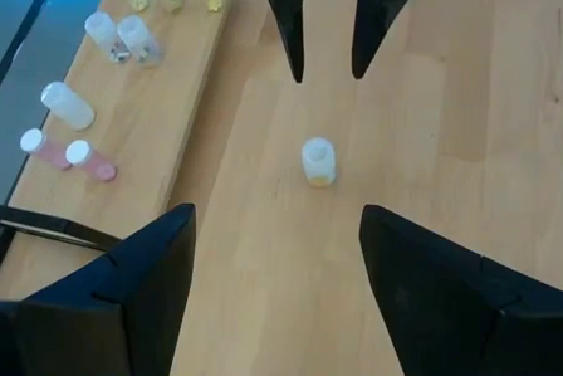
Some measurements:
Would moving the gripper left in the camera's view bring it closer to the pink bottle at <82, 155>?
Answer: yes
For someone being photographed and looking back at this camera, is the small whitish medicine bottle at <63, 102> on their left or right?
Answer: right
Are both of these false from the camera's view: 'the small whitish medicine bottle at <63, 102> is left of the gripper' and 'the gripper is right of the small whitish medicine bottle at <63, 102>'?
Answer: no
